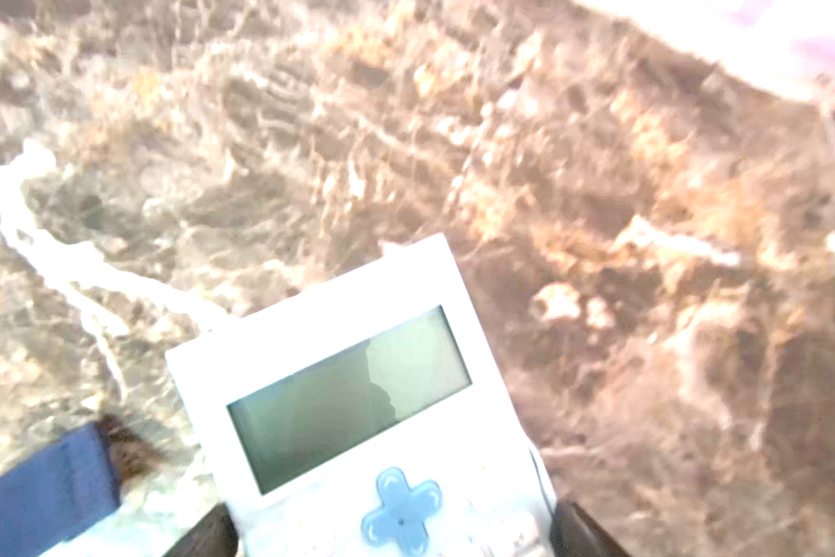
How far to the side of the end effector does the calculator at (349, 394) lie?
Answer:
left by 0.012 metres
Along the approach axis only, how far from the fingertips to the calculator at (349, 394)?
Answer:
0.010 metres
